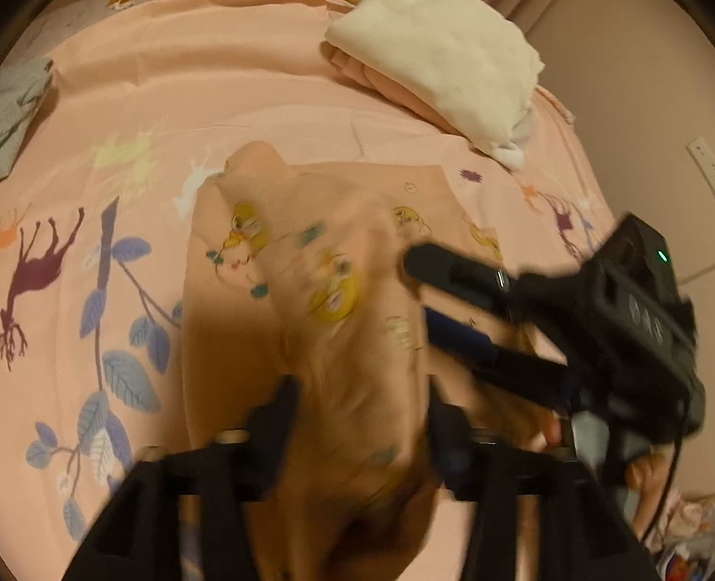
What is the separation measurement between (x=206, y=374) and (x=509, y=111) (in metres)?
0.411

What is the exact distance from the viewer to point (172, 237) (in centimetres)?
15.9

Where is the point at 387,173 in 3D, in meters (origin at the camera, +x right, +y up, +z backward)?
(0.026, 0.103, -0.242)

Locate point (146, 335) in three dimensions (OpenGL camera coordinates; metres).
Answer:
(-0.119, -0.023, -0.131)

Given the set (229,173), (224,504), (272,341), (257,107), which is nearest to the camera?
(224,504)

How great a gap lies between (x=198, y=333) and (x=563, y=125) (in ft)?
2.525

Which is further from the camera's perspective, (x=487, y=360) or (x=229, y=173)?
(x=229, y=173)

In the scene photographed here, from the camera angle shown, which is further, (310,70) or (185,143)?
(310,70)

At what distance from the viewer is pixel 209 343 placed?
13.8 centimetres

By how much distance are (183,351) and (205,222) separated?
0.083 m

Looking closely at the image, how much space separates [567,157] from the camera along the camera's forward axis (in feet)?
1.423

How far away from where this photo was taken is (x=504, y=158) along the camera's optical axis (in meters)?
0.324

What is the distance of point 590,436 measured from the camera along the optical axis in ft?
0.339

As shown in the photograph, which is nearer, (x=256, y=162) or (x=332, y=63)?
(x=256, y=162)

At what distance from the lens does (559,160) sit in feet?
1.383

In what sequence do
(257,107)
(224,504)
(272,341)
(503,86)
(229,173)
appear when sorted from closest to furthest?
(224,504)
(272,341)
(229,173)
(257,107)
(503,86)

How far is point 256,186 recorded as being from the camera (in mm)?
167

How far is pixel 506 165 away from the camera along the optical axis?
1.085 feet

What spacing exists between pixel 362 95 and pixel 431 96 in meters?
0.082

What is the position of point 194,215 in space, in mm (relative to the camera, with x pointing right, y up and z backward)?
(-108, 51, -169)

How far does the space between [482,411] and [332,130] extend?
265mm

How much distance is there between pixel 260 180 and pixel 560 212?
41.9cm

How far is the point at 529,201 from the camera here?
32.8 centimetres
